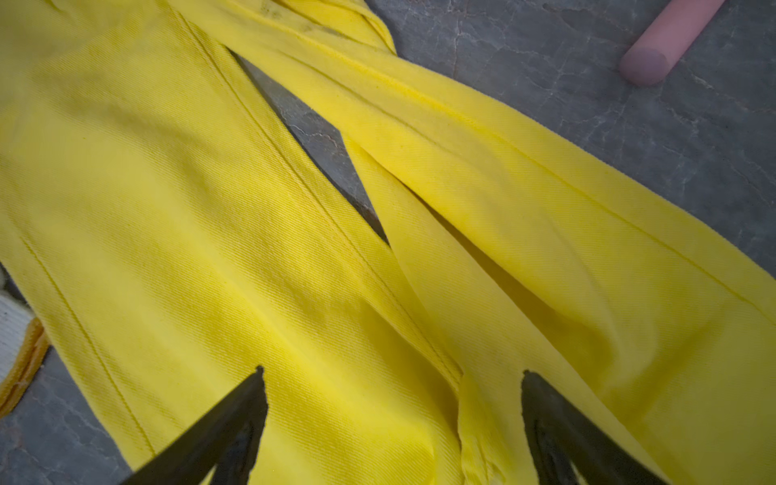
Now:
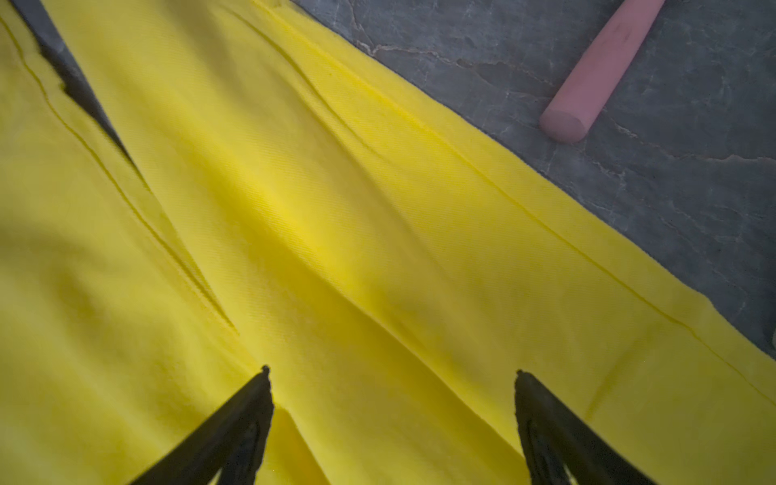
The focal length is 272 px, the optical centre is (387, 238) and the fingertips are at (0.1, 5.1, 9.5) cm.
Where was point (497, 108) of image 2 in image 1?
[577, 50]
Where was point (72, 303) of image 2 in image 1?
[192, 178]
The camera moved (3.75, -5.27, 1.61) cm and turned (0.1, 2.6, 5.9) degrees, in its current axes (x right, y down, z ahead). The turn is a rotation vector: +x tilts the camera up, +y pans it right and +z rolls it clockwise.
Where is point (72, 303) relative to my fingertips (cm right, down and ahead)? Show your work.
Match in image 1: (192, 178)
Lens distortion: small, but non-square pixels can throw off triangulation
Depth by eye ≈ 15.1 cm
Right of the camera ≈ -17.6 cm
Down from the camera ≈ 3.4 cm
From the fingertips = (right, down, depth) − fingertips = (-17.6, 3.4, 15.1) − (0.1, 5.1, 9.5) = (-17.7, -1.7, 5.6) cm
Would the fingertips close on that exact spot? no
